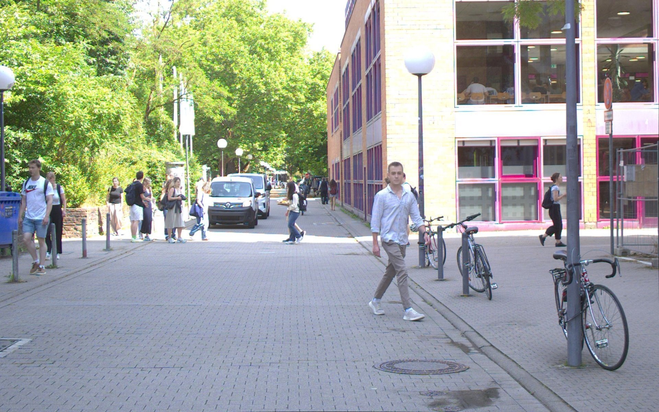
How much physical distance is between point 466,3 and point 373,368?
2544cm

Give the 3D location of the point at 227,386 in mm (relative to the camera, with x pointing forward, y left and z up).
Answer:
(9151, 777, -1428)

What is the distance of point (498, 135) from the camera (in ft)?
112

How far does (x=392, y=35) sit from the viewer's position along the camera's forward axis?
3988cm

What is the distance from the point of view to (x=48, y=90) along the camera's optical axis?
3214 cm

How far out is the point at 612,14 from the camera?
41790 millimetres

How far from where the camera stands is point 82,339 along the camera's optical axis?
38.7 feet

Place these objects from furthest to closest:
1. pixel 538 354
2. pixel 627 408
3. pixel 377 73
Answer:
pixel 377 73, pixel 538 354, pixel 627 408

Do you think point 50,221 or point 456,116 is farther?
point 456,116

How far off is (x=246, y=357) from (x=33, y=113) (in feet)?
84.4

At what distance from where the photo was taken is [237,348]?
1129 cm

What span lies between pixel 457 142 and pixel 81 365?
25.0m

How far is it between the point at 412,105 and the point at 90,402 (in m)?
26.5

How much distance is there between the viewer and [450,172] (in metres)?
34.2

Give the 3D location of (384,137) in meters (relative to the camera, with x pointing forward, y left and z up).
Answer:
(40.02, -1.94, 2.19)

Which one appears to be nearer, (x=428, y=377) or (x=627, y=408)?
(x=627, y=408)

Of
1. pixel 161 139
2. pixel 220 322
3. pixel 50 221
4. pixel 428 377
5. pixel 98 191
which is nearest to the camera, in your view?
pixel 428 377

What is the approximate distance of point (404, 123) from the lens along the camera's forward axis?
112 ft

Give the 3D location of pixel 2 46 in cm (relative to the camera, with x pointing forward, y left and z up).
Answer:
(3115, 860, 409)

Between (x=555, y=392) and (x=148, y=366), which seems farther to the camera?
(x=148, y=366)

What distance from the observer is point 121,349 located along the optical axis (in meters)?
11.2

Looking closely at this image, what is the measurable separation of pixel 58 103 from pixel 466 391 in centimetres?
2825

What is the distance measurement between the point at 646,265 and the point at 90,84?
18.6m
